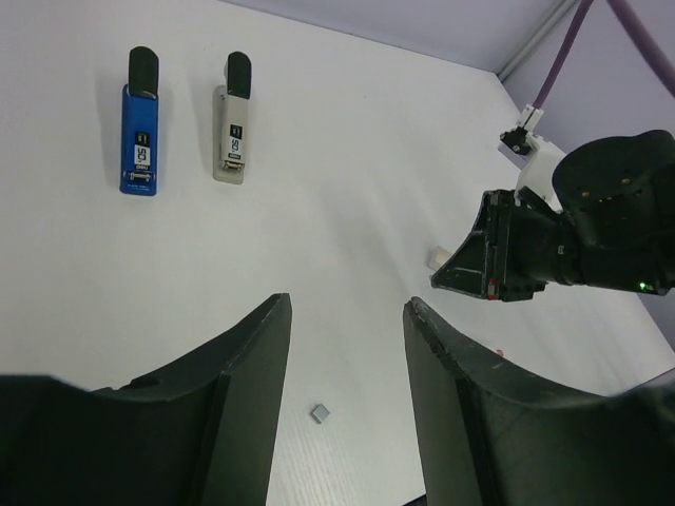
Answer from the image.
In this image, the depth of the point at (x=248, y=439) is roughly 9 cm.
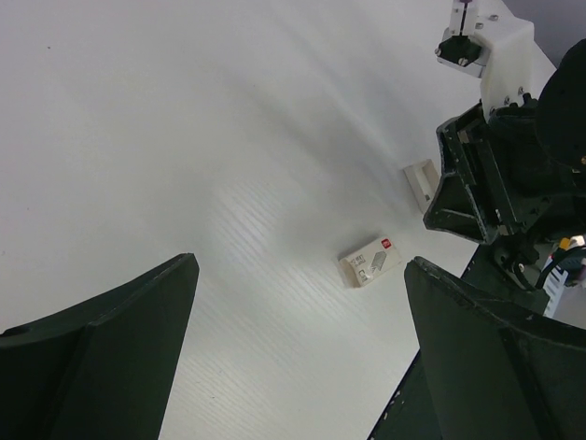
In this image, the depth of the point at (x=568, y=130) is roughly 16 cm.
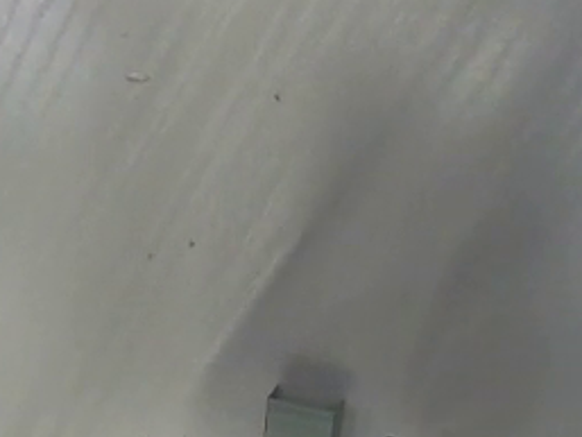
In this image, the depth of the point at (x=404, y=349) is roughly 15 cm.
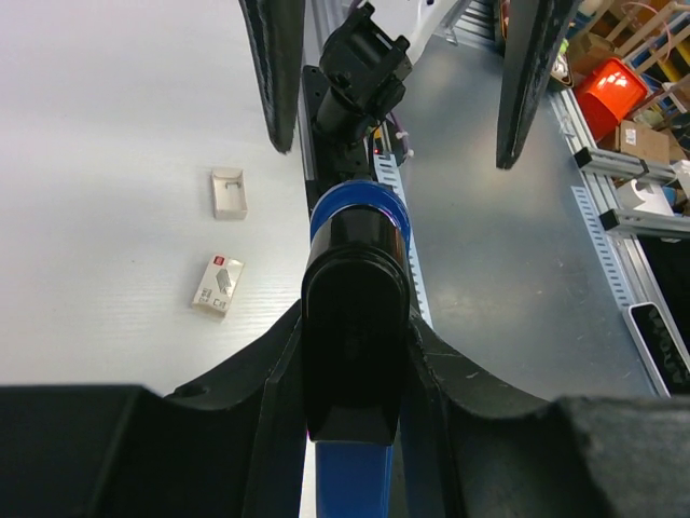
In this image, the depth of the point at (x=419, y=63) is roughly 67 cm.
